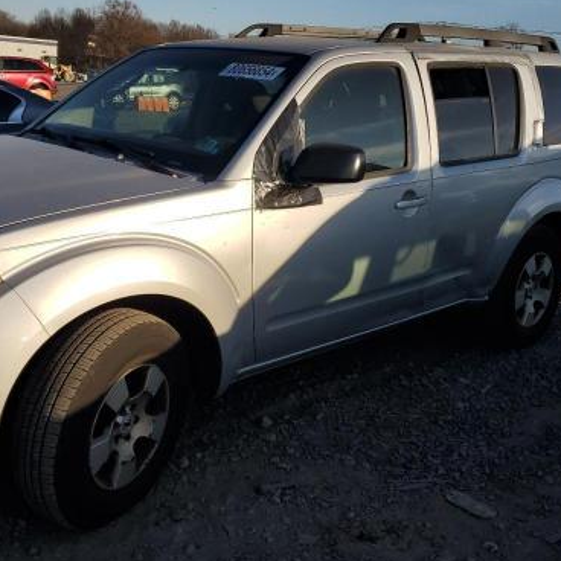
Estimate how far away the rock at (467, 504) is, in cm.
312.9
